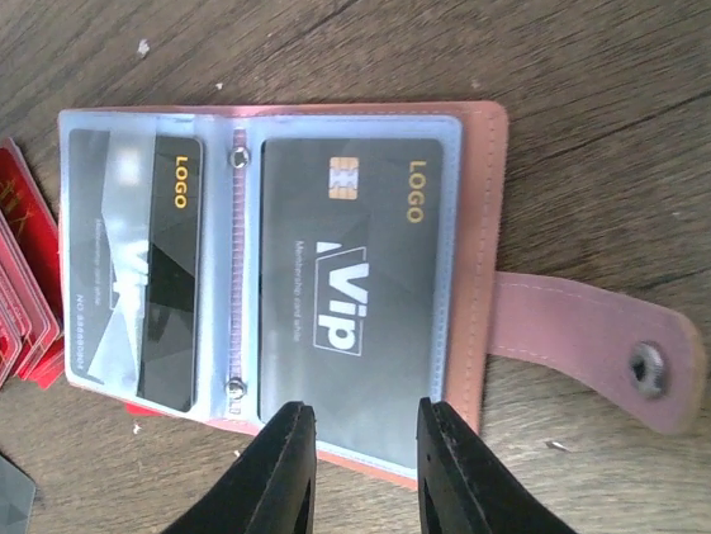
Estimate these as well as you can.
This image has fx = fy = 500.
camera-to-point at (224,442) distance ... 6.8 in
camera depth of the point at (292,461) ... 3.0 in
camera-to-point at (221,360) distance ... 6.1 in
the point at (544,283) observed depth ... 4.7 in
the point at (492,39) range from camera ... 4.7 in
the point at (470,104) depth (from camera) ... 4.7 in
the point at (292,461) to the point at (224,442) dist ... 4.1 in
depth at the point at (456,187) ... 4.6 in
